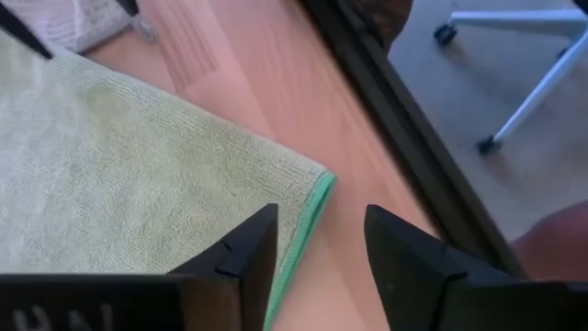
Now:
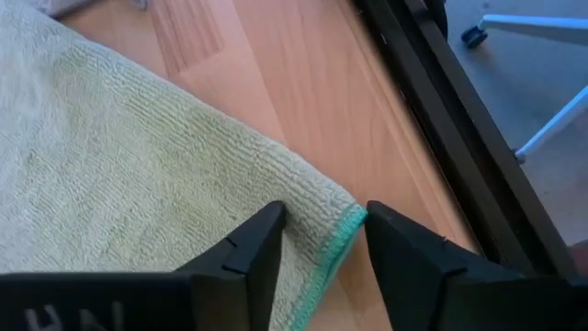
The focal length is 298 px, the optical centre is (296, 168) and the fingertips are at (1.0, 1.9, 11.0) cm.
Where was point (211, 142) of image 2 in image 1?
[216, 140]
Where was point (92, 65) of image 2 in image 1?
[119, 90]
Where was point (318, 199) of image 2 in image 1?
[299, 171]
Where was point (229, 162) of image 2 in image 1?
[229, 152]
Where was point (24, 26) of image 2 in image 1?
[62, 64]
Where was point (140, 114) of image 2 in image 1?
[160, 124]
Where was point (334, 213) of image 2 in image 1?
[311, 178]
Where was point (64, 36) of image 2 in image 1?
[94, 69]
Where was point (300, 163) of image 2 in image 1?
[284, 147]
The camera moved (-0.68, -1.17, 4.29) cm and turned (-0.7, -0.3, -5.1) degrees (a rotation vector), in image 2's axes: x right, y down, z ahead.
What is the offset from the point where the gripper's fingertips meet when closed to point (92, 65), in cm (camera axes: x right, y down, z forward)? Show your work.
Match in image 1: (119, 90)
Lens distortion: small
With the camera's turn undone = (119, 90) rotated by (0.7, 0.3, 5.1) degrees = (128, 71)
Parallax in x = 128 − 92 = 36 px
Pixels from centre = 128 − 296 = -168 px
Depth = (focal length × move right − pixels from centre × move ahead) ÷ parallax = (298 × (-0.68) − (-168) × 4.29) ÷ 36 = (-202.64 − (-720.72)) ÷ 36 = 518.08 ÷ 36 = 14.4 cm
Right of the camera = (x − centre x) × depth ÷ focal length = (92 − 296) × 14.4 ÷ 298 = -9.9 cm
Down from the camera = (y − centre y) × depth ÷ focal length = (65 − 168) × 14.4 ÷ 298 = -5.0 cm
From the fingertips = (right, down, depth) − fingertips = (-9.9, -5.0, 14.4) − (1.0, 1.9, 11.0) = (-10.9, -6.9, 3.4) cm
Would closing now pinch that exact spot? no
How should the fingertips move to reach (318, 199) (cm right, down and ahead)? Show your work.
Match in image 1: (299, 171)
Lens distortion: small
With the camera's turn undone = (299, 171) rotated by (0.7, 0.3, 5.1) degrees = (300, 168)
Parallax in y = 168 − 199 = -31 px
Pixels from centre = 168 − 168 = 0 px
Depth = (focal length × move down − pixels from centre × move ahead) ÷ parallax = (298 × (-1.17) − 0 × 4.29) ÷ (-31) = (-348.66 − 0) ÷ (-31) = -348.66 ÷ (-31) = 11.2 cm
Right of the camera = (x − centre x) × depth ÷ focal length = (318 − 296) × 11.2 ÷ 298 = 0.8 cm
Down from the camera = (y − centre y) × depth ÷ focal length = (199 − 168) × 11.2 ÷ 298 = 1.2 cm
From the fingertips = (right, down, depth) − fingertips = (0.8, 1.2, 11.2) − (1.0, 1.9, 11.0) = (-0.2, -0.7, 0.2) cm
Would closing now pinch that exact spot? maybe
